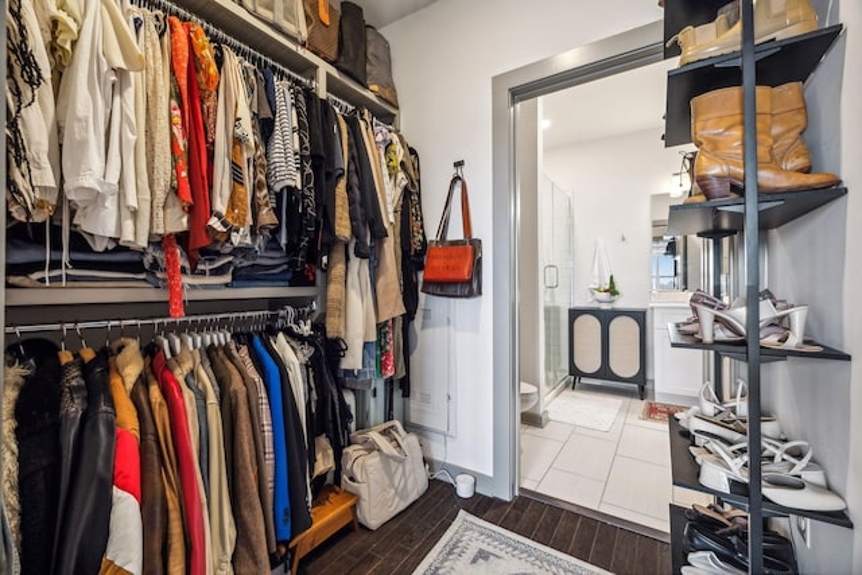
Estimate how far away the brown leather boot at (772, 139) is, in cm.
85.8
